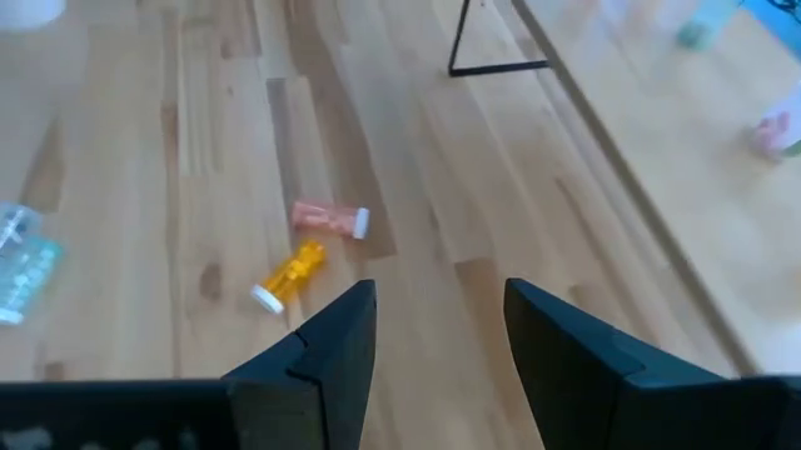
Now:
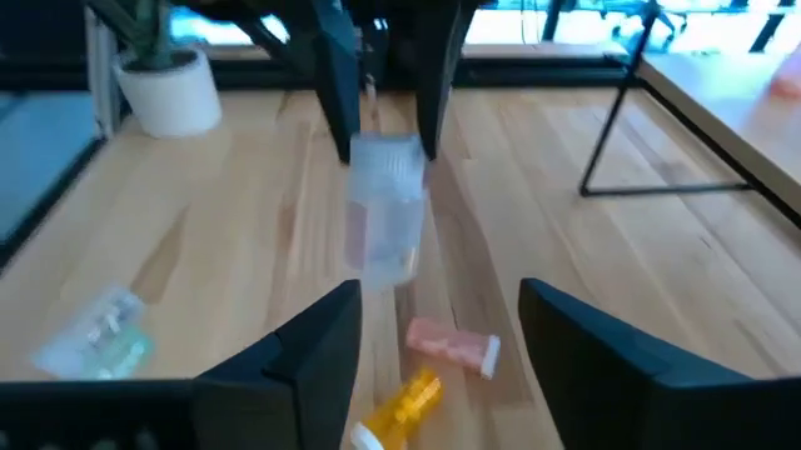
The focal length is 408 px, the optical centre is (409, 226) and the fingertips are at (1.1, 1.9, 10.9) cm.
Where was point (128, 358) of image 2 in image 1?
[39, 262]
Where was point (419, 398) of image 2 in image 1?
[306, 260]
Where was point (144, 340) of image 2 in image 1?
[51, 246]
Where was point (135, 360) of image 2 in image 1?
[48, 264]
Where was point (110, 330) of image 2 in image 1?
[12, 241]
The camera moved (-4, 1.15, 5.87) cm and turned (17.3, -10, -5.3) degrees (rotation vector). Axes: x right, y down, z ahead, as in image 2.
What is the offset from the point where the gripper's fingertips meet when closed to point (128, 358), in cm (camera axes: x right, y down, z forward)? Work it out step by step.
In image 1: (39, 262)
Lens distortion: small
With the camera's turn undone = (39, 262) rotated by (-17.3, 10, 5.3) degrees = (129, 350)
Disparity in y = 350 - 358 = -8 px, too small to triangulate
Depth by eye ≈ 26.3 cm
Right of the camera ≈ -18.4 cm
Down from the camera ≈ 8.6 cm
Offset = (right, down, depth) - fingertips = (-18.4, 8.6, 26.3) - (1.1, 1.9, 10.9) = (-19.5, 6.7, 15.4) cm
If I closed now, would that point be between the fingertips? no
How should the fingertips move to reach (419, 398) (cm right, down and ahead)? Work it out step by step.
In image 1: (306, 260)
Lens distortion: small
With the camera's turn undone = (306, 260) rotated by (-17.3, 10, 5.3) degrees = (366, 381)
Disparity in x = 366 - 419 = -53 px
Pixels from centre = 366 - 409 = -43 px
Depth = (focal length * move right - pixels from centre * move ahead) / disparity = (408 * (-4) - (-43) * 5.87) / (-53) = (-1632 - (-252.41)) / (-53) = -1379.59 / (-53) = 26.0 cm
Right of the camera = (x - centre x) * depth / focal length = (419 - 409) * 26.0 / 408 = 0.6 cm
Down from the camera = (y - centre y) * depth / focal length = (398 - 226) * 26.0 / 408 = 11.0 cm
Offset = (right, down, depth) - fingertips = (0.6, 11.0, 26.0) - (1.1, 1.9, 10.9) = (-0.5, 9.1, 15.1) cm
If I closed now, would that point be between the fingertips? no
